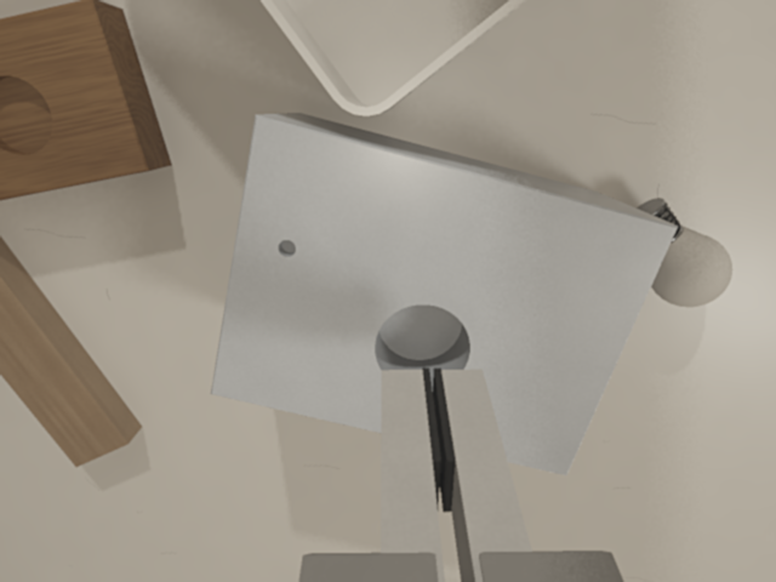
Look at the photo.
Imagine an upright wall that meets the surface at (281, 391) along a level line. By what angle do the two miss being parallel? ~90°
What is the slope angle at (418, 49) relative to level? ~0°
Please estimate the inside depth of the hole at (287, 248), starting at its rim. ~0.4 cm
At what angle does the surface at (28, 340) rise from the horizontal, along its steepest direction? ~0°
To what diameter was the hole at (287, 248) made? ~0.4 cm
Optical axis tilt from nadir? ~19°
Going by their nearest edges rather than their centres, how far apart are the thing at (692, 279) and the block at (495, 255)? ~0.9 cm
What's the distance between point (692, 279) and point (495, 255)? ~7.7 cm
